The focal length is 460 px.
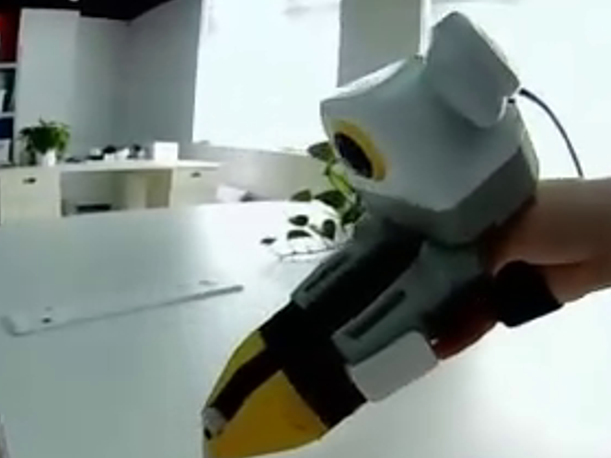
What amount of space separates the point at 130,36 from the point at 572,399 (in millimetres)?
6301

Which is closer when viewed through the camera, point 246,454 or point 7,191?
point 246,454

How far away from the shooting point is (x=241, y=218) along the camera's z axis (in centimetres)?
114.8

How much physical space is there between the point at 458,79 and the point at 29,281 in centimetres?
57.1

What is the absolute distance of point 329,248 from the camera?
0.889m

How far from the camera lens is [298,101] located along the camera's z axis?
11.987 feet

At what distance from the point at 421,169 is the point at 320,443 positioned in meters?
0.211

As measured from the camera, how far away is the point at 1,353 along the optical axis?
1.105ft

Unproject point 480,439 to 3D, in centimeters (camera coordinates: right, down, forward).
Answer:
(14.5, 15.3, 32.1)

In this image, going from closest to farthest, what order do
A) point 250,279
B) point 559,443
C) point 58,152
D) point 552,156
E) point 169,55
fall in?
point 559,443
point 250,279
point 552,156
point 58,152
point 169,55

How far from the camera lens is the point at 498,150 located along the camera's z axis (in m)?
0.162

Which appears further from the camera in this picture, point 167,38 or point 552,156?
point 167,38

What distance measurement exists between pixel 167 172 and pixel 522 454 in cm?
343.7

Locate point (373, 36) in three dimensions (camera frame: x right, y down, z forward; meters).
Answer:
(0.492, -1.292, 2.898)

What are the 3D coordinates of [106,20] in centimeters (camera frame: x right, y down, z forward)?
(-237.3, -287.6, 528.8)

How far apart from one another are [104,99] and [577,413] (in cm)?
601.0

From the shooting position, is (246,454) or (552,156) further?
(552,156)

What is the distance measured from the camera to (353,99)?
171 millimetres

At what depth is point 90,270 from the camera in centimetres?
60.3

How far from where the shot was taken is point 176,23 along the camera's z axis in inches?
188.44

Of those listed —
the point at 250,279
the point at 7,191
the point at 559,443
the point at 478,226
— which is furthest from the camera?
the point at 7,191

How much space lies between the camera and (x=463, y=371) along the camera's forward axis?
17.44 inches

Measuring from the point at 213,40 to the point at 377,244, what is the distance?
468.9cm
